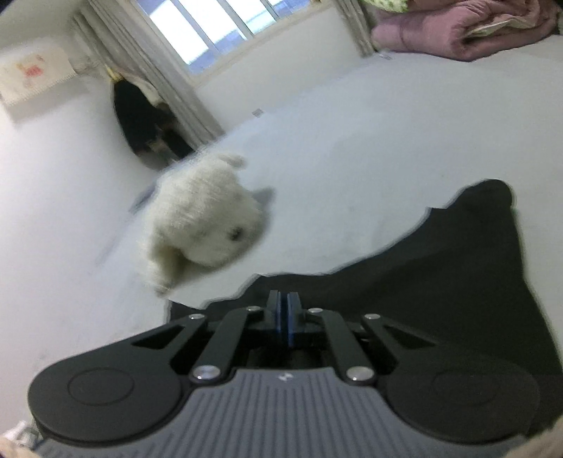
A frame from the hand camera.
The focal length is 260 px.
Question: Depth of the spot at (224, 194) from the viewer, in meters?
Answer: ~0.291 m

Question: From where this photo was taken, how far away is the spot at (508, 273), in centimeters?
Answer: ~10.7 cm

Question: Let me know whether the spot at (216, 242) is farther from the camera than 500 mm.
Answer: No

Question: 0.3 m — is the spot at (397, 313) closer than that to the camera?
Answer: Yes

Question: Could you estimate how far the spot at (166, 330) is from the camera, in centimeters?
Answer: ~7.8 cm

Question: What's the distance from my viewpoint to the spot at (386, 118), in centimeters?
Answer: ~36.3 cm

